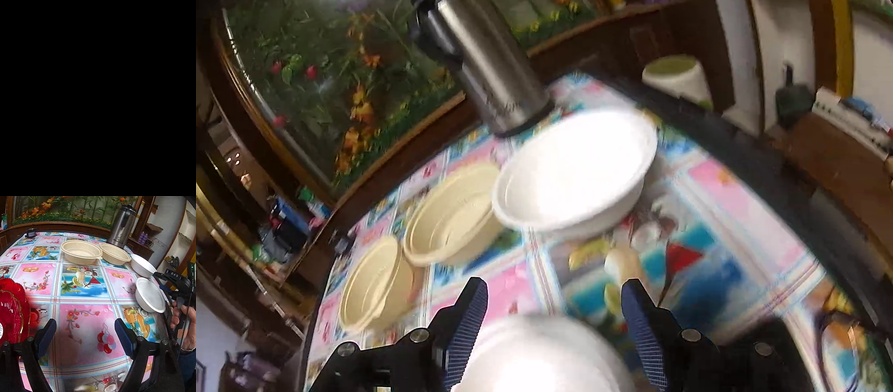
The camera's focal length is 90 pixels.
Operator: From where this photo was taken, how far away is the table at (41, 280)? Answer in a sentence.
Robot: I'd say 8.2 inches.
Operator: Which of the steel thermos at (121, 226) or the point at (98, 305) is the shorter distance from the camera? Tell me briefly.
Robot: the point at (98, 305)
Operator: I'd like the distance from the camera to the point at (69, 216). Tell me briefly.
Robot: 35.0 inches.
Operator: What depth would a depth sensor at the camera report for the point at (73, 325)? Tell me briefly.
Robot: Depth: 6.6 inches.
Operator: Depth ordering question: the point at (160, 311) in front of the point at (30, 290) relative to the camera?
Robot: No
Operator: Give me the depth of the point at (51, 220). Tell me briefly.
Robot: Close to 32.7 inches.
